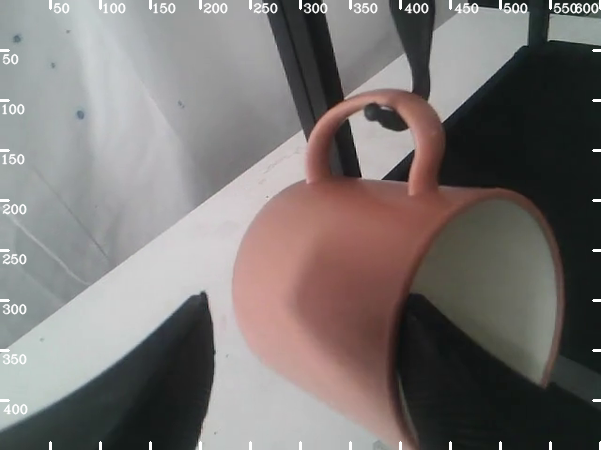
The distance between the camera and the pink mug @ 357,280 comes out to 11.8cm.
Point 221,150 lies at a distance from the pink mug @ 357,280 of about 60.6cm.
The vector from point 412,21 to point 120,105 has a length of 52.5cm.
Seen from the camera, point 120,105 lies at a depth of 58.4cm.
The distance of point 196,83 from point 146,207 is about 18.8cm.
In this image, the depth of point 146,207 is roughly 65.4cm.
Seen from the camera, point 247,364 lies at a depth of 43.0cm.
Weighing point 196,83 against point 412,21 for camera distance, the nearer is point 412,21.
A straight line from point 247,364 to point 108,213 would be 31.3cm long.
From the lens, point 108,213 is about 62.1cm away.
